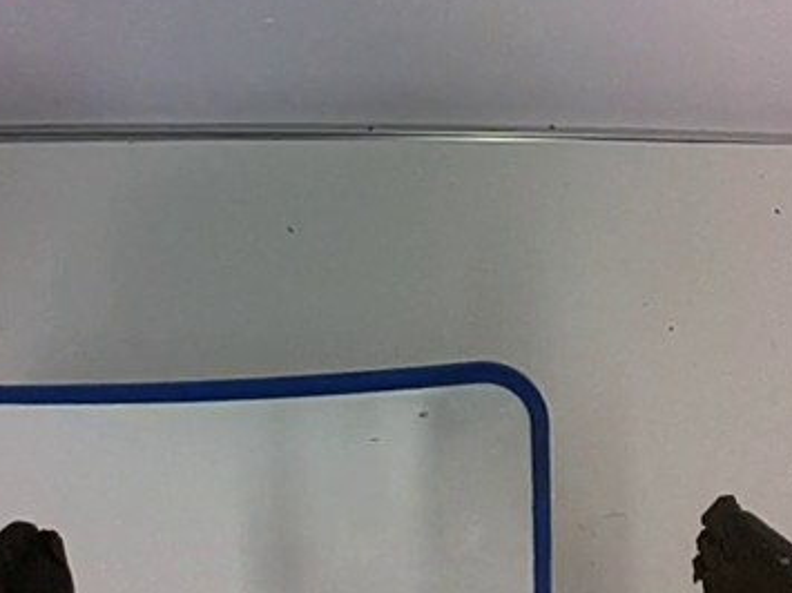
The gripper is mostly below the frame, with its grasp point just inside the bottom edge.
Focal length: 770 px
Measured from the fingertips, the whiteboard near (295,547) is 0.159 metres away.
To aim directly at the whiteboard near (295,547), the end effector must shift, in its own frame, down.
